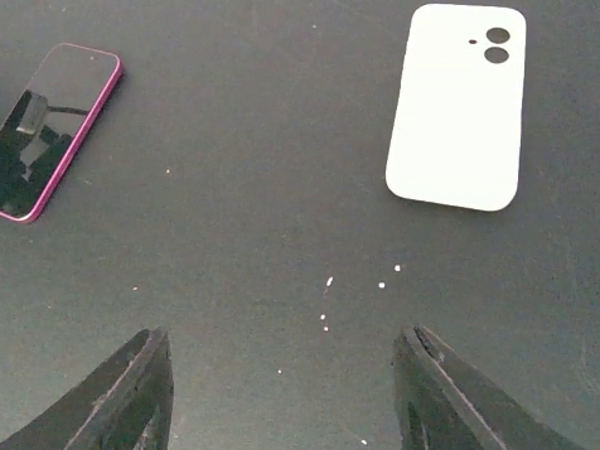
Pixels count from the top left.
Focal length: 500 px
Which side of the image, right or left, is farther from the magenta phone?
right

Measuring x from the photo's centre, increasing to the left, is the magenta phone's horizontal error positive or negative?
positive

